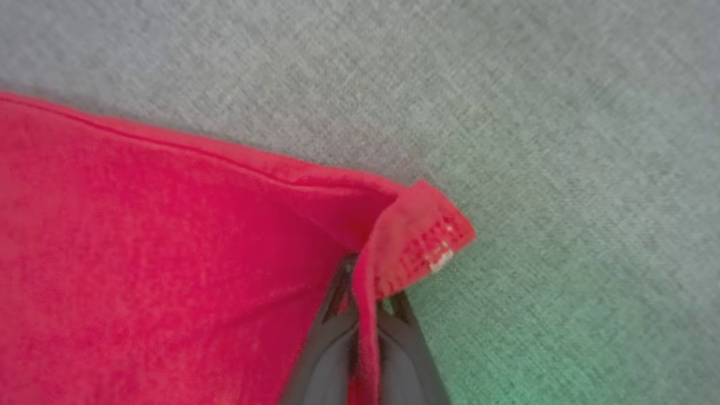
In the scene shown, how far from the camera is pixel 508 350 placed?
95mm

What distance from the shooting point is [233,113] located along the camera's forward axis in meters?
0.098

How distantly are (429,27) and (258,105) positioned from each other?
0.048 meters

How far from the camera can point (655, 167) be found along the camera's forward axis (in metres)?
0.097

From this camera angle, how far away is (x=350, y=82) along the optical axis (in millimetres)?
96

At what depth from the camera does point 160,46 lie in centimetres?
9.8

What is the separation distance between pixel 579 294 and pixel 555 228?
18mm

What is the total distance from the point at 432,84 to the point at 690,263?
0.271 feet

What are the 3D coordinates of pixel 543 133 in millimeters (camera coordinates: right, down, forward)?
(47, -18, 95)

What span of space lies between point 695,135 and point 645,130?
1.5 centimetres

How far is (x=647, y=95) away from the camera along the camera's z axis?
9.8 centimetres

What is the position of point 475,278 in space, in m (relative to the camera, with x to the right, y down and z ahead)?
(0.029, 0.019, 0.095)

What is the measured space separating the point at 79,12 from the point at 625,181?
0.151 meters

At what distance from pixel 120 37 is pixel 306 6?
51mm

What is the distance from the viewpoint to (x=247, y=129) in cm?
9.8

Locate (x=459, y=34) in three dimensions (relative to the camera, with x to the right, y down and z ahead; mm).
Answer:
(25, -42, 95)

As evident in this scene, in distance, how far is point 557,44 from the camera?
0.096 metres

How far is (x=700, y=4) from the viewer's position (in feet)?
0.330
